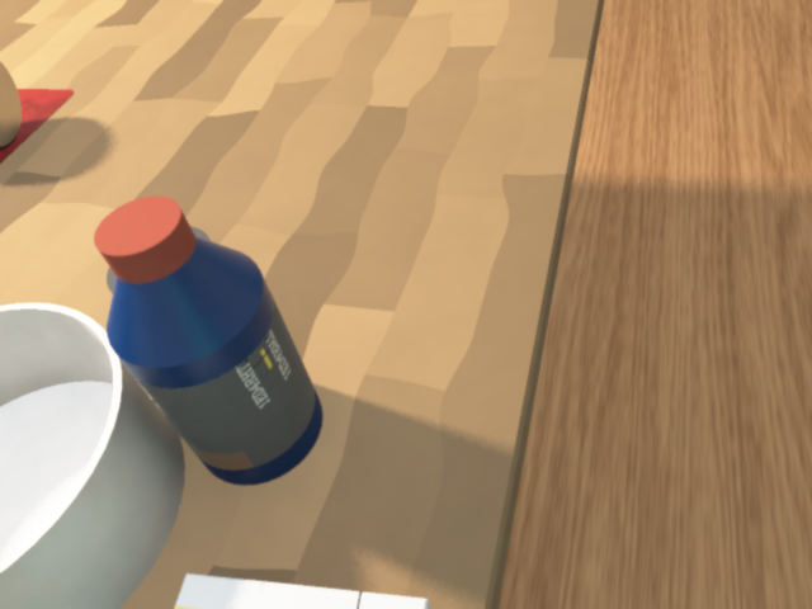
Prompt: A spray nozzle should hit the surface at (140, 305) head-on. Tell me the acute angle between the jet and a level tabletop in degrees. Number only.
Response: 34

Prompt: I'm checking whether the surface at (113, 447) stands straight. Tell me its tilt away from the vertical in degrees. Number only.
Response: 1

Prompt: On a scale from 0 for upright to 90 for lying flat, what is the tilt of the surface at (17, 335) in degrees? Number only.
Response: 0

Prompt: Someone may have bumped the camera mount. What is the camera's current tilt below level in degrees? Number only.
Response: 47

